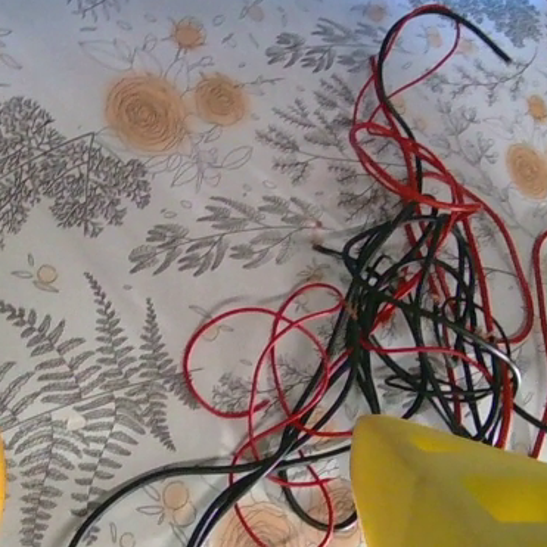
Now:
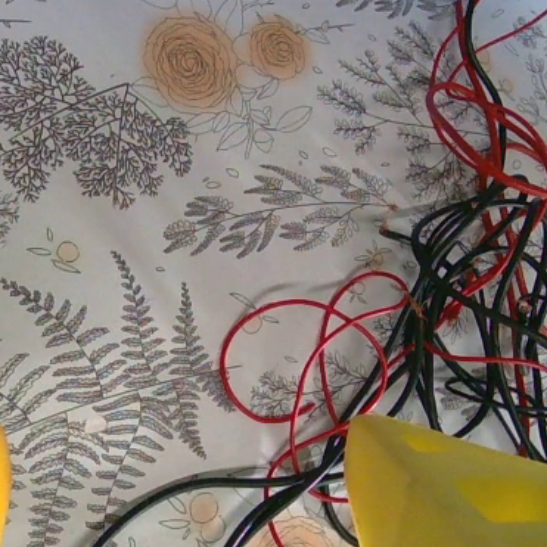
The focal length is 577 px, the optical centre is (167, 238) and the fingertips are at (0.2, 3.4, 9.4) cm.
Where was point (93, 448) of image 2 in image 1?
[75, 444]
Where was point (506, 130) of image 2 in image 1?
[421, 161]
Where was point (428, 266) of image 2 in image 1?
[358, 275]
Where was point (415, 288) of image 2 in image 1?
[348, 294]
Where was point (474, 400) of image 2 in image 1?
[410, 392]
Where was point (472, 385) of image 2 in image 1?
[409, 380]
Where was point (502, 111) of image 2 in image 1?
[415, 145]
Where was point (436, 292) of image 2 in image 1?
[369, 298]
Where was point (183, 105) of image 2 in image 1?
[141, 149]
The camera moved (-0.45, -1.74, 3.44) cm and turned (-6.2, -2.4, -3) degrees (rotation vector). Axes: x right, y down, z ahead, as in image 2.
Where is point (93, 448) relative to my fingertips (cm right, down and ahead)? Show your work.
Match in image 1: (75, 444)
Lens distortion: small
With the camera's turn undone = (75, 444) rotated by (6.2, 2.4, 3) degrees = (93, 371)
Shift in y = 371 − 448 = -77 px
Pixels from centre = 371 − 238 = 133 px
Depth = (focal length × move down − pixels from centre × move ahead) / shift = (577 × (-1.74) − 133 × 3.44) / (-77) = (-1003.98 − 457.52) / (-77) = -1461.5 / (-77) = 19.0 cm
Right of the camera = (x − centre x) × depth / focal length = (93 − 167) × 19.0 / 577 = -2.4 cm
Down from the camera = (y − centre y) × depth / focal length = (448 − 238) × 19.0 / 577 = 6.9 cm
From the fingertips = (right, down, depth) − fingertips = (-2.4, 6.9, 19.0) − (0.2, 3.4, 9.4) = (-2.6, 3.5, 9.6) cm
Is that point where the fingertips would close? no
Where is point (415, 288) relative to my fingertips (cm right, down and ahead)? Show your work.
Match in image 1: (348, 294)
Lens distortion: small
With the camera's turn undone = (348, 294) rotated by (6.2, 2.4, 3) degrees = (372, 242)
Shift in y = 242 − 288 = -46 px
Pixels from centre = 242 − 238 = 4 px
Depth = (focal length × move down − pixels from centre × move ahead) / shift = (577 × (-1.74) − 4 × 3.44) / (-46) = (-1003.98 − 13.76) / (-46) = -1017.74 / (-46) = 22.1 cm
Right of the camera = (x − centre x) × depth / focal length = (415 − 167) × 22.1 / 577 = 9.5 cm
Down from the camera = (y − centre y) × depth / focal length = (288 − 238) × 22.1 / 577 = 1.9 cm
From the fingertips = (right, down, depth) − fingertips = (9.5, 1.9, 22.1) − (0.2, 3.4, 9.4) = (9.3, -1.5, 12.7) cm
Is that point where the fingertips would close? no
